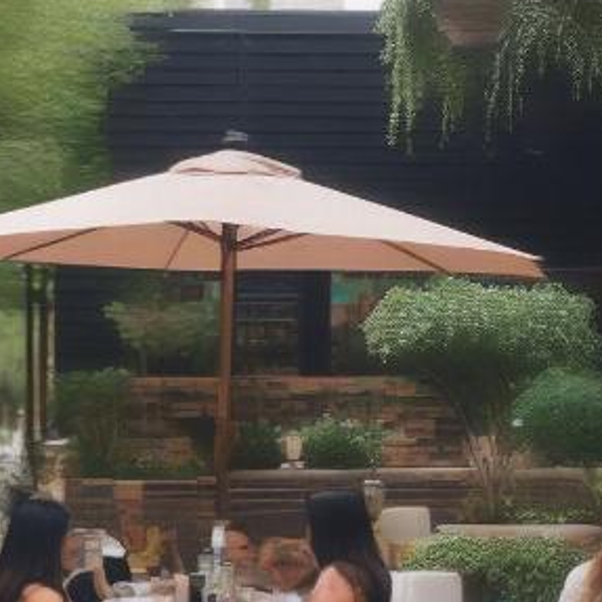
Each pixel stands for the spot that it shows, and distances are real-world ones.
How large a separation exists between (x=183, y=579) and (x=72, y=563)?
1.40 m

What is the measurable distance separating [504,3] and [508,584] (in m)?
4.33

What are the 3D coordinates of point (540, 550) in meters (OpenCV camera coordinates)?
(1.10, 1.15, 7.91)

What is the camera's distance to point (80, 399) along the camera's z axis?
12.5 metres

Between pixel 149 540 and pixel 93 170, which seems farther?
pixel 93 170

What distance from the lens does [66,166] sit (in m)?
15.7

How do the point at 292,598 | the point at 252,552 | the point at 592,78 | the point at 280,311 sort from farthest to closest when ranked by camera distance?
the point at 280,311 > the point at 592,78 > the point at 252,552 > the point at 292,598

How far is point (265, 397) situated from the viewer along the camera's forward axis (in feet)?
43.6

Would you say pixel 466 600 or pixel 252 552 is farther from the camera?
pixel 252 552

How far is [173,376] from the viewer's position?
13301 millimetres

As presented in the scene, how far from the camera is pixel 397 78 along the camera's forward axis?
39.9 feet

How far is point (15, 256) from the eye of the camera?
7.85m

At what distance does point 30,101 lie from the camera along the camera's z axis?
14.4 m

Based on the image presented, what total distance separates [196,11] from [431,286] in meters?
4.93

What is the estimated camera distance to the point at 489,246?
7257 millimetres

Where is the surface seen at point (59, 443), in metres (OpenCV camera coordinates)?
(-1.93, 1.14, 13.66)

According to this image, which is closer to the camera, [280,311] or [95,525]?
[95,525]

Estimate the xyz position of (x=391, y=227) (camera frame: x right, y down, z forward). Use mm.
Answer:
(356, -289, 6802)

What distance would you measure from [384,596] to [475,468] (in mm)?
4514

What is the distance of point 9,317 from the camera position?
34.6 metres

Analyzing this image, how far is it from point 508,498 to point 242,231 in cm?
271

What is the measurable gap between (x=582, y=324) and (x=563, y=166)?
12.5 feet

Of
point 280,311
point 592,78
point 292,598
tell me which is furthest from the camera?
point 280,311
